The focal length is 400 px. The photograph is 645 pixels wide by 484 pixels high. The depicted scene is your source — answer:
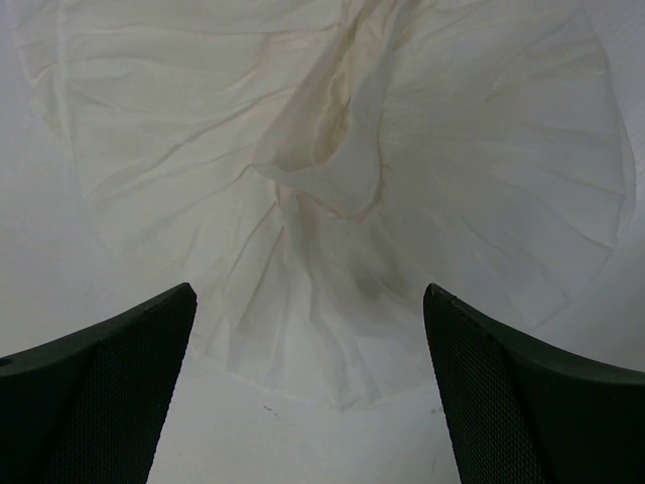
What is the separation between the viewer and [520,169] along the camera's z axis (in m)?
0.241

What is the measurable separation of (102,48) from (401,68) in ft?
0.628

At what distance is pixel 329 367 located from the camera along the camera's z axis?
0.913 ft

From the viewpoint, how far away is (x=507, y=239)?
0.249 meters

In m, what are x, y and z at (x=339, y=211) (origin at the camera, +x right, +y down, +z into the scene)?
(0.011, -0.022, 0.257)

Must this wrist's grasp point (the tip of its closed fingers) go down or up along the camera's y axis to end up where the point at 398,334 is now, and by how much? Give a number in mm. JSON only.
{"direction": "down", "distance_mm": 43}

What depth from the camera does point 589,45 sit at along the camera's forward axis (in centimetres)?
22.4

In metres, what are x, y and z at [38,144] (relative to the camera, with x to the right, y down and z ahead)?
(-0.196, -0.070, 0.270)

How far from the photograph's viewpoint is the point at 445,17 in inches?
9.00

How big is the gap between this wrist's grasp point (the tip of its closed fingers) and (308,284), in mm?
119

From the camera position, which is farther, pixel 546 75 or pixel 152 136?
pixel 152 136

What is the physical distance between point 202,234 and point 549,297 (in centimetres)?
23.3

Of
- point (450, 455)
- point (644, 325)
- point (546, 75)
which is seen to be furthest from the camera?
point (450, 455)

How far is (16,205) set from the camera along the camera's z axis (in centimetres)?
28.1

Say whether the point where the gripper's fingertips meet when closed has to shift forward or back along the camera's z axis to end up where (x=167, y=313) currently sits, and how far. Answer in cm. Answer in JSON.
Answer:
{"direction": "back", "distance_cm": 2.7}

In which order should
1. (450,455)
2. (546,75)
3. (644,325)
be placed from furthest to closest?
(450,455)
(644,325)
(546,75)

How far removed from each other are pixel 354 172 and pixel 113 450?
19.7 centimetres

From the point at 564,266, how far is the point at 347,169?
5.94 inches

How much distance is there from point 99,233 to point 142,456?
0.214m

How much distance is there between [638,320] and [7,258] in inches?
17.26

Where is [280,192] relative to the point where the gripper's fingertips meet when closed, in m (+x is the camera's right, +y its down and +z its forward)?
(-0.021, -0.052, 0.109)

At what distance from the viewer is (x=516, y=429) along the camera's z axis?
7.7 cm

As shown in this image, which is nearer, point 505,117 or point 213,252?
point 505,117

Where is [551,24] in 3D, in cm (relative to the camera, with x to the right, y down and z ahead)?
(13.1, -12.6, 22.4)

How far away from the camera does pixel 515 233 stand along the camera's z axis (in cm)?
24.8

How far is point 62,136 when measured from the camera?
26.7 centimetres

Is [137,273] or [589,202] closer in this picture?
[589,202]
